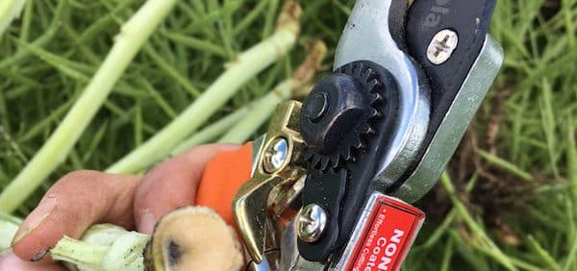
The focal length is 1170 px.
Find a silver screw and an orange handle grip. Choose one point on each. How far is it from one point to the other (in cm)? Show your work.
Silver screw: at (311, 223), depth ≈ 29.1 cm
Orange handle grip: at (224, 181), depth ≈ 34.4 cm
Gap in the image plane ≈ 2.6 cm
Depth gap = 34.4 − 29.1 = 5.3 cm
Straight-line distance = √(gap in the image plane² + depth gap²) = √(2.6² + 5.3²) = 5.9 cm
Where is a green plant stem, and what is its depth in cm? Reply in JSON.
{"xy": [213, 96], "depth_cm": 43.4}
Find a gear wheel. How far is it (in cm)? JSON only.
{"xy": [340, 115], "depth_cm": 28.6}
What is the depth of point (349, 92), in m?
0.288
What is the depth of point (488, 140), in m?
0.472
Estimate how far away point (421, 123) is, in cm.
28.1
